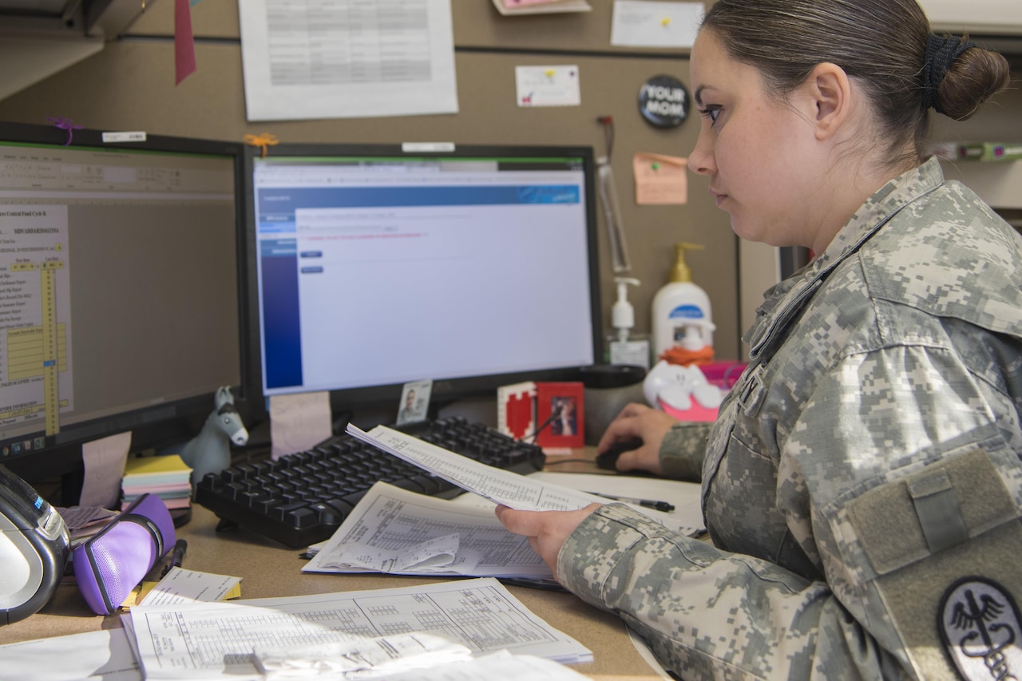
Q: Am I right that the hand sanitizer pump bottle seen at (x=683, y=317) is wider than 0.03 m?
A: yes
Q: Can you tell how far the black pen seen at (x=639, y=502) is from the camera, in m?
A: The camera is 1.35 m from the black pen seen at (x=639, y=502).
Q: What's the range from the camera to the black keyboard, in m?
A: About 1.33 m.
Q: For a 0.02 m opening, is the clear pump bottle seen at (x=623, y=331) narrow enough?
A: no
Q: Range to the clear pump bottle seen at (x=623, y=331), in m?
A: Roughly 1.73 m.
